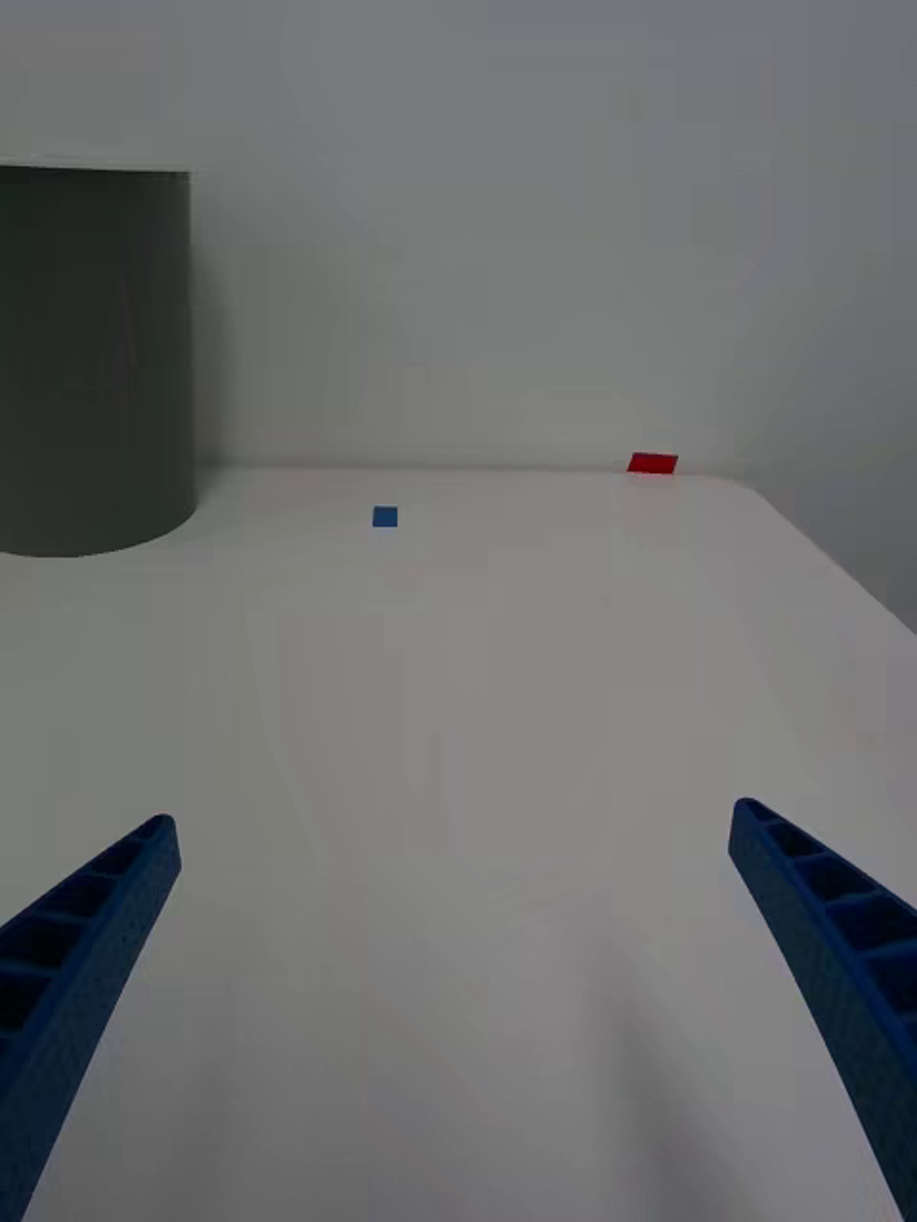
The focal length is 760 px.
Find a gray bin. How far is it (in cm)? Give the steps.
Location: (86, 361)
Edges: (99, 170), (99, 552)
Size in pixels = 552 - 170 = 382 px
True size ≈ 22.7 cm
Distance from the camera = focal length · true size / size in pixels = 760 · 22.7 / 382 = 45.2 cm
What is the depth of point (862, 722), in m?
0.391
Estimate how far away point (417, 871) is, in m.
0.292
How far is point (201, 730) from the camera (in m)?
0.355
